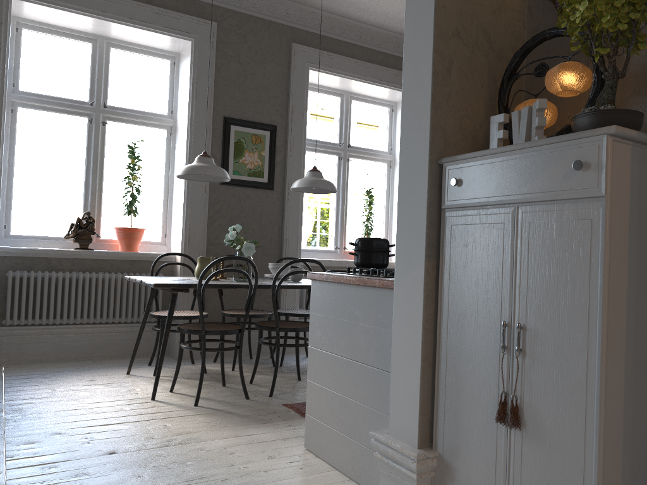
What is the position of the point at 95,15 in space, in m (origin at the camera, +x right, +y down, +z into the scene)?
(-2.01, -1.81, 4.47)

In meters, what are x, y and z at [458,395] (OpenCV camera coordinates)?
(0.36, 0.50, 1.82)

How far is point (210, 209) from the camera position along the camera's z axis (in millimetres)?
4982

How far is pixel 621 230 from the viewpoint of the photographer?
4.70 ft

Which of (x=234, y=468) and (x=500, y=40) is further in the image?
(x=234, y=468)

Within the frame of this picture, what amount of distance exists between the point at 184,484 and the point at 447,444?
1092 mm

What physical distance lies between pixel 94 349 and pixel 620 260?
14.3 feet

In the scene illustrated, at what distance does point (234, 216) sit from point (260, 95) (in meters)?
1.16

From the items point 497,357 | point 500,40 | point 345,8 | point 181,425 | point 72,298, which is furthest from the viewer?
point 345,8

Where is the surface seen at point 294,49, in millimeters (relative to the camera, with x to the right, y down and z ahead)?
(-515, -1856, 5381)

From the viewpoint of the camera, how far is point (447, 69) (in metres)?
1.98

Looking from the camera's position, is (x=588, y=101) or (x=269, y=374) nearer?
(x=588, y=101)

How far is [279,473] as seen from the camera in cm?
239

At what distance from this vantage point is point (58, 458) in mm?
2447

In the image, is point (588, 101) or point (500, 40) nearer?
point (588, 101)

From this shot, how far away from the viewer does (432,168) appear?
1.94 m

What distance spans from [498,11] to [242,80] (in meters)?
3.45

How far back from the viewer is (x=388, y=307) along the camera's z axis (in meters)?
2.19

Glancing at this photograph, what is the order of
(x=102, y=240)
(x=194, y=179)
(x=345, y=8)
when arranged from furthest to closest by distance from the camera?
(x=345, y=8) → (x=102, y=240) → (x=194, y=179)

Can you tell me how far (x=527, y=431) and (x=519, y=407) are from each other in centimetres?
7

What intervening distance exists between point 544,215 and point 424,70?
73 cm

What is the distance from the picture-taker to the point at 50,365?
435cm

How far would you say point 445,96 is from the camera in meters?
1.97
